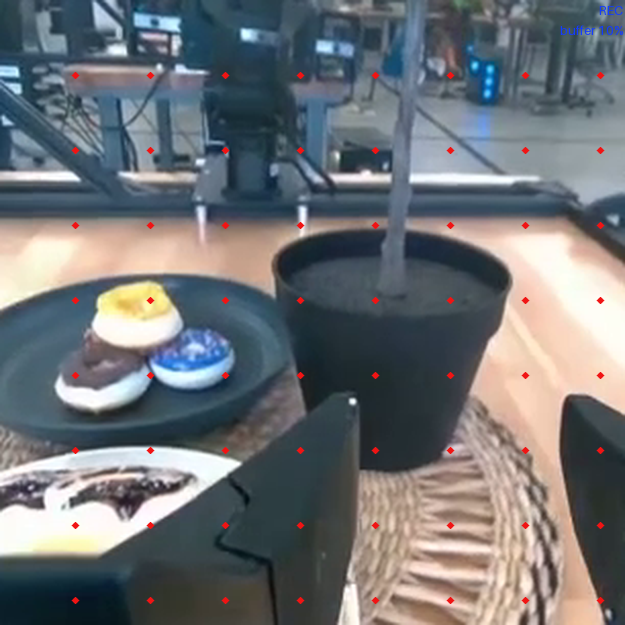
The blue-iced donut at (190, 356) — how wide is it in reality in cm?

The blue-iced donut at (190, 356) is approximately 4.5 cm in width.

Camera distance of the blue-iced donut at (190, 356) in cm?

Measured from the camera, the blue-iced donut at (190, 356) is 39.4 cm away.

